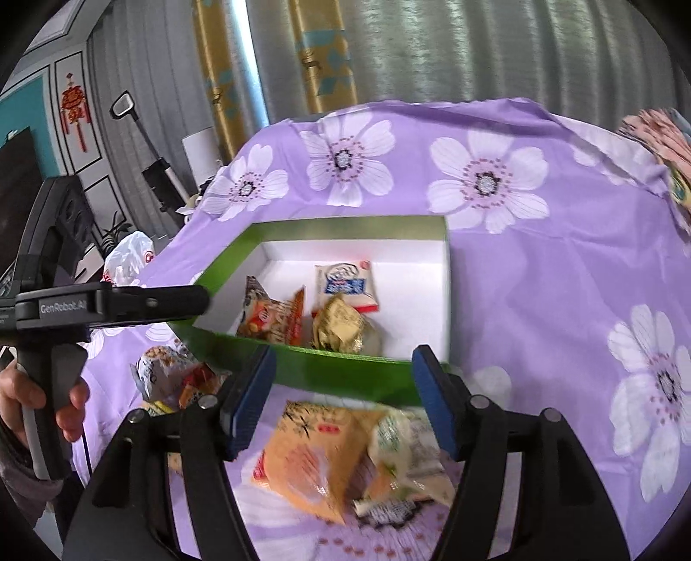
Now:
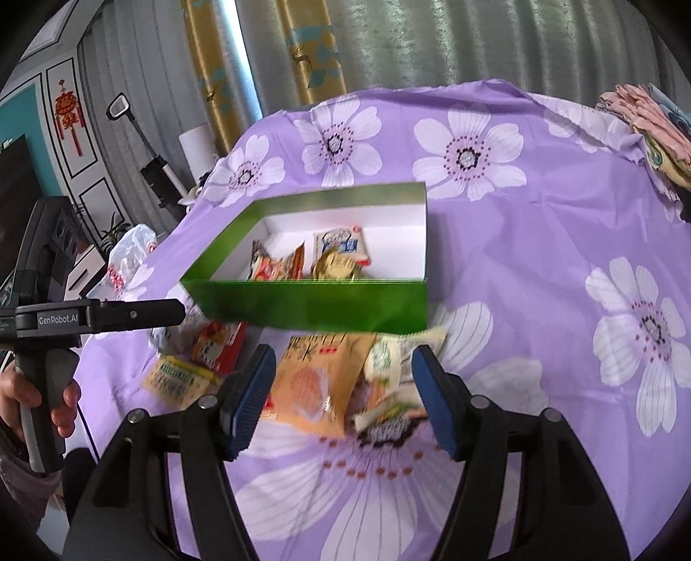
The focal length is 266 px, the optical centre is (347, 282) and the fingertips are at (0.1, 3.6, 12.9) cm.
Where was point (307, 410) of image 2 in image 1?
[304, 492]
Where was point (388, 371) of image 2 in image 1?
[396, 455]
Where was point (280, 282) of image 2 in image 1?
[274, 344]
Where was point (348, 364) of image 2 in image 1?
[351, 444]
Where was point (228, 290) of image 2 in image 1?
[217, 339]
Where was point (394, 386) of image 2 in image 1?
[402, 475]
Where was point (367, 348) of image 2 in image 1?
[372, 423]
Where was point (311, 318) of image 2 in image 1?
[309, 377]
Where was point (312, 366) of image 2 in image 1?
[311, 445]
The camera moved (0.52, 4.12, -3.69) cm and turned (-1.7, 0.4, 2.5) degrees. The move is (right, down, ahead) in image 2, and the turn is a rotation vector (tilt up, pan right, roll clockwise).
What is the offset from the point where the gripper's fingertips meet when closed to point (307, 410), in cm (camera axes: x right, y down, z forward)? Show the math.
Same point in image 1: (304, 492)
Lens distortion: too large to triangulate
Estimated depth ≈ 16.9 cm
Right of the camera ≈ -2.7 cm
Down from the camera ≈ 9.0 cm
Offset = (right, down, depth) − fingertips = (-2.7, 9.0, 16.9) − (0.1, 3.6, 12.9) = (-2.8, 5.4, 4.0) cm
Is that point where the fingertips would close? no
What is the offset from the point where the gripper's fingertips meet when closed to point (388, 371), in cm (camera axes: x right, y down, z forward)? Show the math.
Same point in image 1: (396, 455)
Lens distortion: too large to triangulate
Estimated depth ≈ 18.5 cm
Right of the camera ≈ 3.0 cm
Down from the camera ≈ 6.5 cm
Offset = (right, down, depth) − fingertips = (3.0, 6.5, 18.5) − (0.1, 3.6, 12.9) = (2.9, 2.9, 5.6) cm
Is that point where the fingertips would close? no
